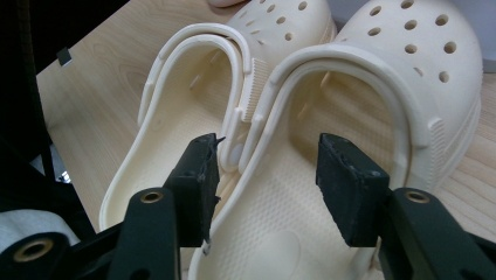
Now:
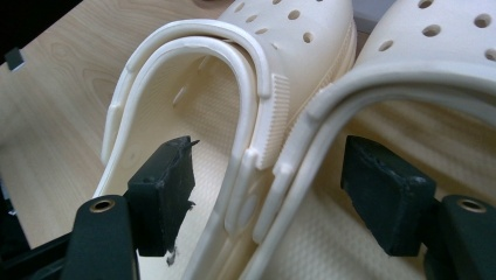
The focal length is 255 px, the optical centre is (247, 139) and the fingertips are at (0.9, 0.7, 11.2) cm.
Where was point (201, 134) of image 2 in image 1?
[210, 111]
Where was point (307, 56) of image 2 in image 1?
[285, 49]
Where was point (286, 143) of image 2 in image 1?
[258, 101]
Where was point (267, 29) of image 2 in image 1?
[259, 31]
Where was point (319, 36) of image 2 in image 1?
[298, 36]
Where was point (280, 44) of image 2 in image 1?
[266, 41]
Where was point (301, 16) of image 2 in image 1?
[286, 21]
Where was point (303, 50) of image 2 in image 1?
[283, 45]
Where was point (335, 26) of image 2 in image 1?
[311, 28]
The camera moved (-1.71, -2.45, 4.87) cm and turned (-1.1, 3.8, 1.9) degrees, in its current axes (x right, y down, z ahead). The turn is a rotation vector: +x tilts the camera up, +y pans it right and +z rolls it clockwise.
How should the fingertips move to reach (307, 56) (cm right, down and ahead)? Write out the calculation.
Match in image 1: (285, 49)
Lens distortion: small
With the camera's turn undone = (285, 49) rotated by (1.1, -3.8, -1.9) degrees = (265, 43)
Parallax in x = 265 - 307 = -42 px
Pixels from centre = 265 - 247 = 18 px
Depth = (focal length × move right - pixels from centre × move ahead) / parallax = (255 × (-1.71) - 18 × 4.87) / (-42) = (-436.05 - 87.66) / (-42) = -523.71 / (-42) = 12.5 cm
Right of the camera = (x - centre x) × depth / focal length = (307 - 247) × 12.5 / 255 = 2.9 cm
Down from the camera = (y - centre y) × depth / focal length = (56 - 139) × 12.5 / 255 = -4.1 cm
Offset = (right, down, depth) - fingertips = (2.9, -4.1, 12.5) - (0.9, 0.7, 11.2) = (2.0, -4.8, 1.3) cm
Between the fingers? no
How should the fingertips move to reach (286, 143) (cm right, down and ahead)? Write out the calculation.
Match in image 1: (258, 101)
Lens distortion: small
With the camera's turn undone = (258, 101) rotated by (1.1, -3.8, -1.9) degrees = (240, 96)
Parallax in y = 96 - 143 = -47 px
Pixels from centre = 96 - 139 = -43 px
Depth = (focal length × move down - pixels from centre × move ahead) / parallax = (255 × (-2.45) - (-43) × 4.87) / (-47) = (-624.75 - (-209.41)) / (-47) = -415.34 / (-47) = 8.8 cm
Right of the camera = (x - centre x) × depth / focal length = (286 - 247) × 8.8 / 255 = 1.3 cm
Down from the camera = (y - centre y) × depth / focal length = (143 - 139) × 8.8 / 255 = 0.1 cm
Offset = (right, down, depth) - fingertips = (1.3, 0.1, 8.8) - (0.9, 0.7, 11.2) = (0.4, -0.6, -2.4) cm
Between the fingers? maybe
